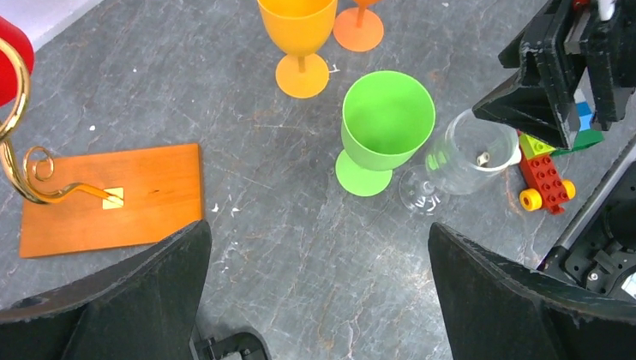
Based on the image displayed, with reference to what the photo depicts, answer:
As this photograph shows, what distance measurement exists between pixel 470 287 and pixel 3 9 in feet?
2.147

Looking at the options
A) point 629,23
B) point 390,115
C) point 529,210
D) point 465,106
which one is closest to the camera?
point 629,23

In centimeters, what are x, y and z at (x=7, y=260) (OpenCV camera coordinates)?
(-37.6, 9.7, 45.1)

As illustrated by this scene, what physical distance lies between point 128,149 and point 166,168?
72 millimetres

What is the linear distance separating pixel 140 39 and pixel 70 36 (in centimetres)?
9.9

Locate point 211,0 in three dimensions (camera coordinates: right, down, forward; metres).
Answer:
(-0.158, -0.266, 0.556)

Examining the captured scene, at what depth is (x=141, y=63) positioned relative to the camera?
52.6 cm

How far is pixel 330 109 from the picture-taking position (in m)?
0.510

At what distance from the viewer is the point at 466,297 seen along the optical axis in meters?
0.108

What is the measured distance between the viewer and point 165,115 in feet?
1.656

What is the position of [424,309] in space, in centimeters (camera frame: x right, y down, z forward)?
(12.9, 15.6, 44.0)

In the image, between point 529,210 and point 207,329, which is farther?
point 529,210

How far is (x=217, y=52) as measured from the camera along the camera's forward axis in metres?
0.532

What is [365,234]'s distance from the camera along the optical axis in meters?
0.464

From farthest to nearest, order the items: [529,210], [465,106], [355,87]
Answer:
[465,106]
[529,210]
[355,87]

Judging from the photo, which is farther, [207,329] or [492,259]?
[207,329]

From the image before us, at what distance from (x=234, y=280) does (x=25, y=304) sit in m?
0.386

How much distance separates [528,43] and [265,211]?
1.144ft

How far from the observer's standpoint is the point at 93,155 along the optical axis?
467mm

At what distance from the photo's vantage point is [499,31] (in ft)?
1.799

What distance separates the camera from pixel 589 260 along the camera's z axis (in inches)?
17.74

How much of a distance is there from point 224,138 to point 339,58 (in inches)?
7.78

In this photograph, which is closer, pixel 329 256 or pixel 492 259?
pixel 492 259
